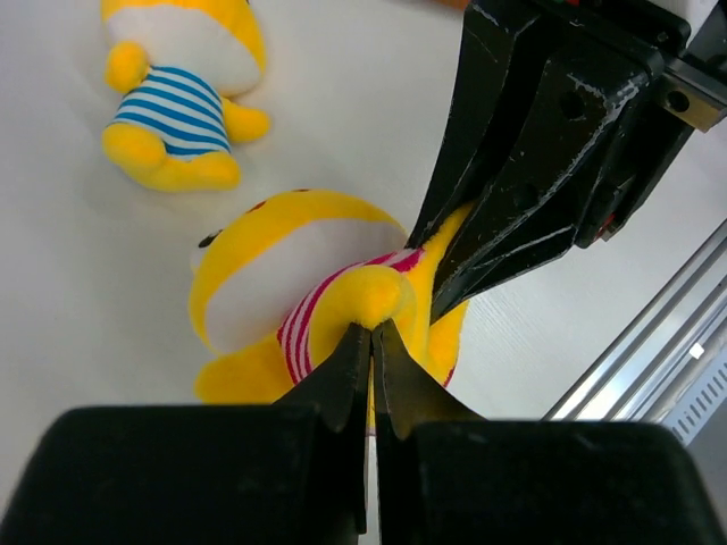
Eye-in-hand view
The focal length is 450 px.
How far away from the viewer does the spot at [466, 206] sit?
0.165 metres.
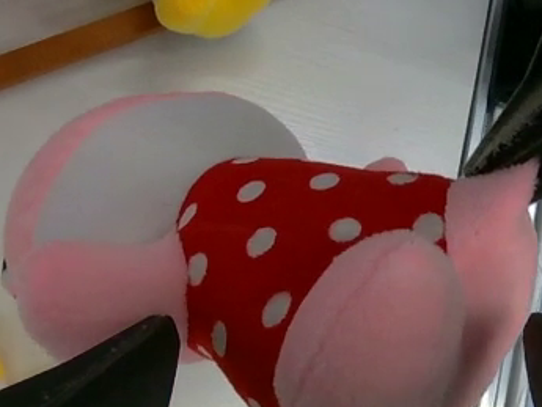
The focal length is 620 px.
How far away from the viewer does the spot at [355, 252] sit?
0.111 metres.
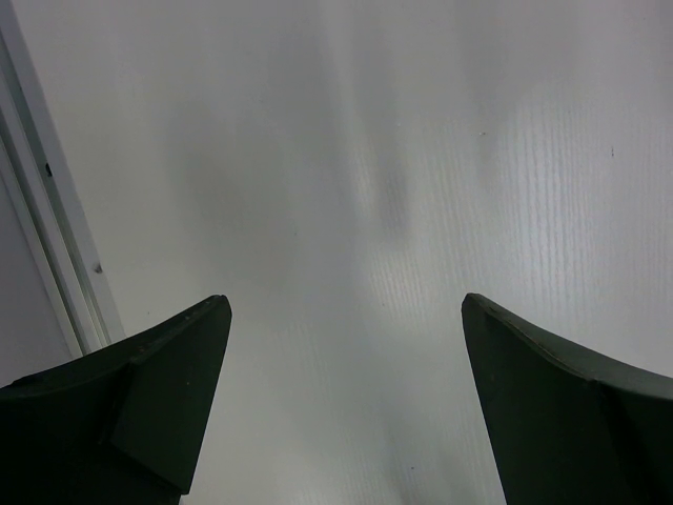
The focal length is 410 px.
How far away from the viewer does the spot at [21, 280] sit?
0.295 metres.
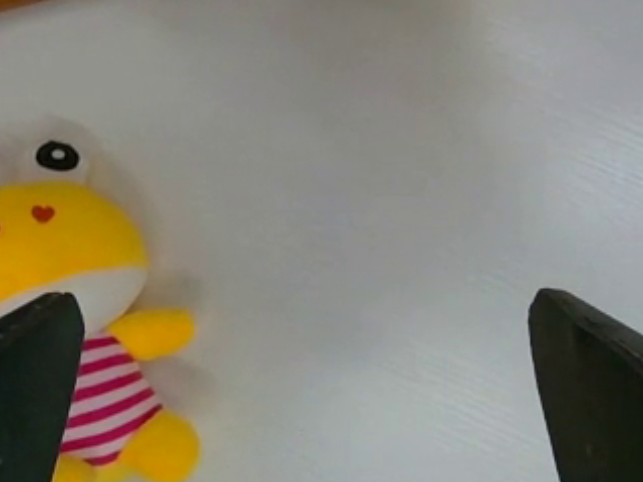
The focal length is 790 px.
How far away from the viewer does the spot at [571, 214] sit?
0.470 metres.
